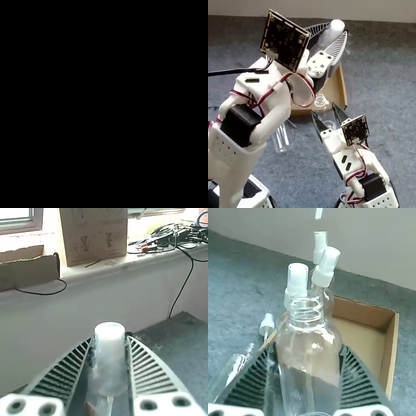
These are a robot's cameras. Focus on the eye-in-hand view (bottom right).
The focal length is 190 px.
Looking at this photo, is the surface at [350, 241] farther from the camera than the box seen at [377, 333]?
yep

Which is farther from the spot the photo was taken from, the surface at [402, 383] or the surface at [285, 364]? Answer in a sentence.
The more distant is the surface at [402, 383].

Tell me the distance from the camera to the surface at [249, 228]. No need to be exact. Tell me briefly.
Estimated at 22 inches.

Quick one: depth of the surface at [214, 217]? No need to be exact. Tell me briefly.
Close to 24 inches.

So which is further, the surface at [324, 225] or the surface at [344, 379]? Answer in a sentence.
The surface at [324, 225] is further away.

